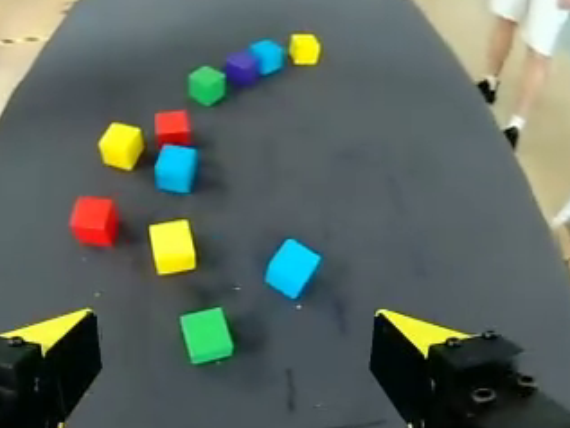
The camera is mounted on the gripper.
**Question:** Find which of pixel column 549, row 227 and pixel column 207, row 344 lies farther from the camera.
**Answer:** pixel column 549, row 227

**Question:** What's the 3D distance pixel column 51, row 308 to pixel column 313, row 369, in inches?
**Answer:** 8.4

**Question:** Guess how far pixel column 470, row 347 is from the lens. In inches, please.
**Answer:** 3.0

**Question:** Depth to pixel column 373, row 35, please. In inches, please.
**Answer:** 22.6

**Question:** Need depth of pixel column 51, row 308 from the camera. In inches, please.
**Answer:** 10.2

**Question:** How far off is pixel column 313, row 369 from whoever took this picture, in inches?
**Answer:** 10.8

